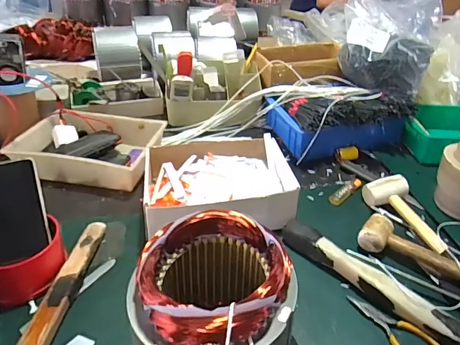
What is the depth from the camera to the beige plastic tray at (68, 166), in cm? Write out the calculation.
Opposite edges: (2, 147), (145, 164)
Physical span across the line of sight ≈ 28.1 cm
Span in pixels = √((145 - 2)² + (164 - 147)²) = 144 px
Focal length ≈ 380 px
Depth = focal length · physical span / span in pixels = 380 · 28.1 / 144 = 74.2 cm
